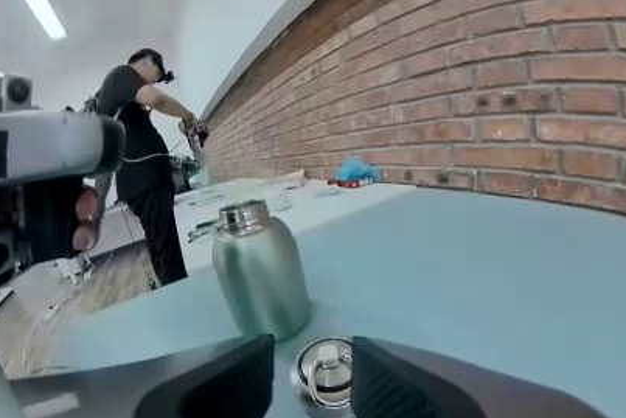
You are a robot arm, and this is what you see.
need width of the grey-green metal bottle at (257,254)
Answer:
Just about 6.7 centimeters.
